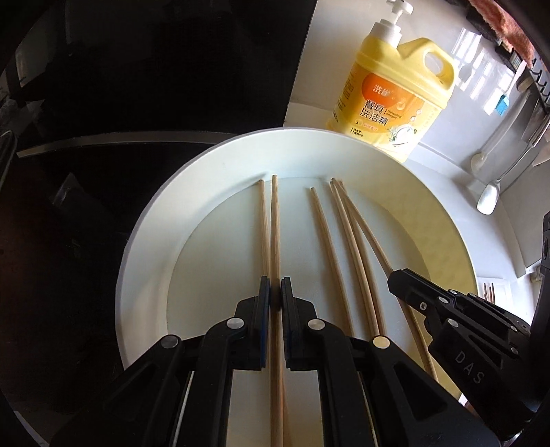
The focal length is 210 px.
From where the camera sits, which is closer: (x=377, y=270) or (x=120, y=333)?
(x=120, y=333)

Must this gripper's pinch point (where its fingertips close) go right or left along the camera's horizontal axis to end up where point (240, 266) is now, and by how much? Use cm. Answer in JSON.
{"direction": "left", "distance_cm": 2.7}

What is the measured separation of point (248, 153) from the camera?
164mm

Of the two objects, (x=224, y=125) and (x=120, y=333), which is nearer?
(x=120, y=333)

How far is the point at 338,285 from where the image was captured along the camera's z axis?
0.544 feet

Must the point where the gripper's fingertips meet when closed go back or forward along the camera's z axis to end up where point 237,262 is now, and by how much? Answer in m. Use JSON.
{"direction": "forward", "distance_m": 0.030}

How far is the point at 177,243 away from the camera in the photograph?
0.148 meters

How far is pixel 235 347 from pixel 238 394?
0.085 m

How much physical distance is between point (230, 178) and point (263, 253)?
0.226ft

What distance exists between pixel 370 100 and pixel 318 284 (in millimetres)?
209

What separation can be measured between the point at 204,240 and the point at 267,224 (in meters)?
0.055

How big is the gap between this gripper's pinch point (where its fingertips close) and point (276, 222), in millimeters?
55

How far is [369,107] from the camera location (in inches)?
7.86

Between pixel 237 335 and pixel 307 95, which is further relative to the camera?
pixel 307 95

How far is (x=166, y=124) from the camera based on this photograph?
23.5cm

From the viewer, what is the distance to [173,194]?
0.407 ft

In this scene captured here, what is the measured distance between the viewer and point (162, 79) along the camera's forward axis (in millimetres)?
176

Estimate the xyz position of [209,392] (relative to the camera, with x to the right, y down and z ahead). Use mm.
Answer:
(-19, 46, 44)

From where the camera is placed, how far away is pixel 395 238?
204mm

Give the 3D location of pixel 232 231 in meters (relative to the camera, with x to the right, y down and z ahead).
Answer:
(-0.036, 0.001, 0.173)

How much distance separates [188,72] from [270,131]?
0.451ft

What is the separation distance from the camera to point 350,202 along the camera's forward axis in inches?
8.11

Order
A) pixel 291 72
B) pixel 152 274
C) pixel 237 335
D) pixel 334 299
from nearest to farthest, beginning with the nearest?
pixel 237 335, pixel 152 274, pixel 334 299, pixel 291 72

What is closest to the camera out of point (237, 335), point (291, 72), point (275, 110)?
point (237, 335)

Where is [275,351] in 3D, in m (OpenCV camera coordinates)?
(0.000, 0.080, 0.124)

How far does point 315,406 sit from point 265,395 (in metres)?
0.040

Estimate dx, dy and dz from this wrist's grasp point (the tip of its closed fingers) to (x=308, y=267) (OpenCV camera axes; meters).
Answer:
(0.028, -0.004, 0.039)
